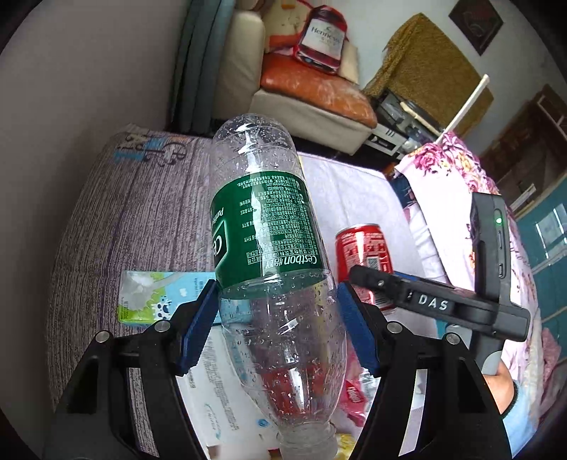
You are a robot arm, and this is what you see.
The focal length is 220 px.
How far away does the wood-patterned table at (124, 219) sit from the point where this was shot?
8.5 inches.
Given 20 inches, is point (418, 234) nearer the camera than that?
No.
Range to point (424, 175)?
24.8 inches.
